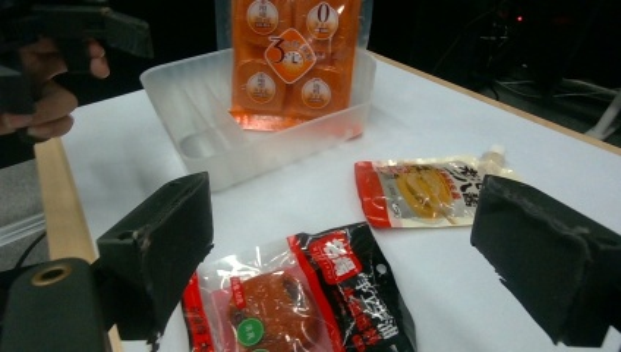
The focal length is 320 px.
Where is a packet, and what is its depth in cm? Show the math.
Location: (300, 295)
Edges: (208, 319), (395, 285)
Apparent size = sqrt((395 - 208)**2 + (319 - 285)**2) = 190 px
True size ~ 13.4 cm
Distance = focal length * true size / apparent size = 320 * 13.4 / 190 = 22.6 cm
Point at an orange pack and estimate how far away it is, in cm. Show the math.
Location: (293, 35)
Edges: (235, 65), (352, 65)
Apparent size = 352 - 235 = 117 px
True size ~ 14.1 cm
Distance = focal length * true size / apparent size = 320 * 14.1 / 117 = 38.6 cm
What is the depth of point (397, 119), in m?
0.427
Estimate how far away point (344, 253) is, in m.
0.254
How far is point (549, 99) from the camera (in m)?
1.585
